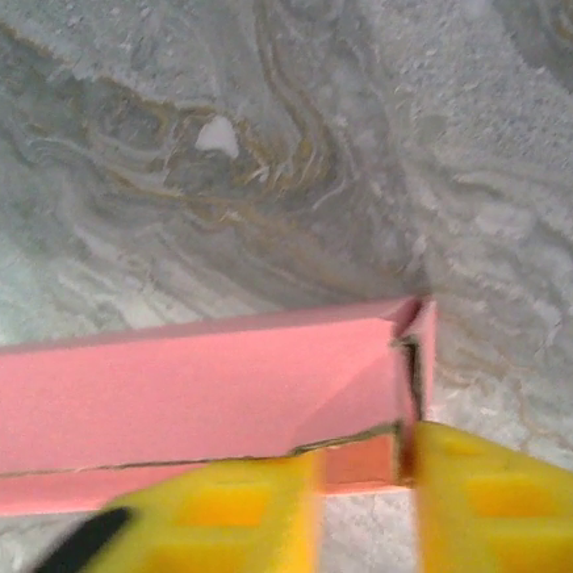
<question>Where do I need to move, side to side and up and down, to be pointing at the pink paper box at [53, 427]? Give it in inches. Tell me briefly.</question>
<answer>Roughly 2.3 in to the left and 0.0 in up.</answer>
